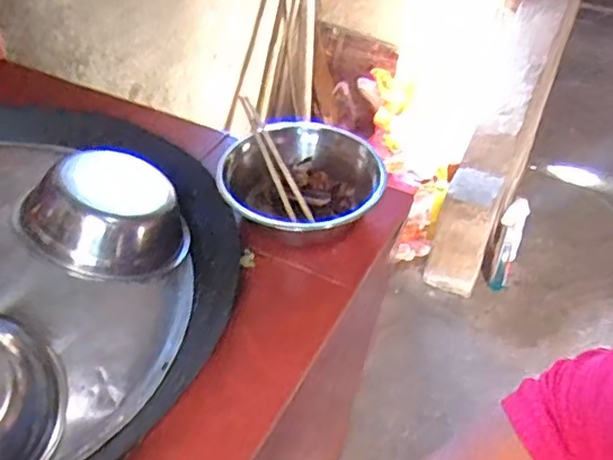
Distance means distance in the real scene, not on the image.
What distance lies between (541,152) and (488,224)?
106.8 cm

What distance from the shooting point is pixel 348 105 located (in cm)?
227.4

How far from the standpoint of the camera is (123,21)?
1417mm

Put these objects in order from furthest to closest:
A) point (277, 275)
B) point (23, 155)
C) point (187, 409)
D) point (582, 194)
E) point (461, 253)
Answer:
point (582, 194), point (461, 253), point (23, 155), point (277, 275), point (187, 409)

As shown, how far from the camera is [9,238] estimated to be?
2.464ft

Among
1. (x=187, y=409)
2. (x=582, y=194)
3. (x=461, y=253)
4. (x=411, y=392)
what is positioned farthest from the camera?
(x=582, y=194)

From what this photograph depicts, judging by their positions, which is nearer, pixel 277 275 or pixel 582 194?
pixel 277 275

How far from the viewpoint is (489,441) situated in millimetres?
383

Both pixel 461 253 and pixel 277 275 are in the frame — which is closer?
pixel 277 275

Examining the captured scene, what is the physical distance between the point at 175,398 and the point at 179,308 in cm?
15.7

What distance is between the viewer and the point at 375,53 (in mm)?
2238

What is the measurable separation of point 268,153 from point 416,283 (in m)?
1.101

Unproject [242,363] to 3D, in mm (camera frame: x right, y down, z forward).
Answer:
(-71, 148, 703)

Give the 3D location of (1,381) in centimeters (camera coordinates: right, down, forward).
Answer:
(-27.9, 13.9, 57.9)

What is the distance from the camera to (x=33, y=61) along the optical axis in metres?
1.212

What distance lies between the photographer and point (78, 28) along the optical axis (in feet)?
4.280

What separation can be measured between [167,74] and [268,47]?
0.473 m

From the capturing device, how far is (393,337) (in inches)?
65.56

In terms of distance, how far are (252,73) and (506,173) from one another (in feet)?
2.766

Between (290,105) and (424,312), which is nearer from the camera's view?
(424,312)

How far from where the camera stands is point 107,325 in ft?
2.299

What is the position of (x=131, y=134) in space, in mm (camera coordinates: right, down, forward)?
(-266, -145, 962)

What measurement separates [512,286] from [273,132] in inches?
47.62
